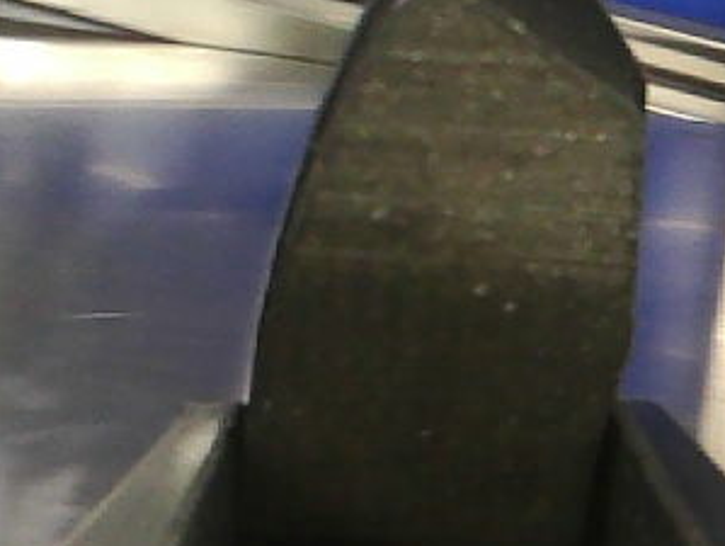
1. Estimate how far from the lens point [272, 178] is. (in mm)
598 millimetres
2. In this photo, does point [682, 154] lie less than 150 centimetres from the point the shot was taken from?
yes
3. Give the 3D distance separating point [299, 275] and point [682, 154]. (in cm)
54.8 centimetres
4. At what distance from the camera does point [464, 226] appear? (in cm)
10.9 centimetres
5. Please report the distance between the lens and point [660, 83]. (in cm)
68.1 centimetres
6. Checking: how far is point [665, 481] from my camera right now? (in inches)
3.9 inches
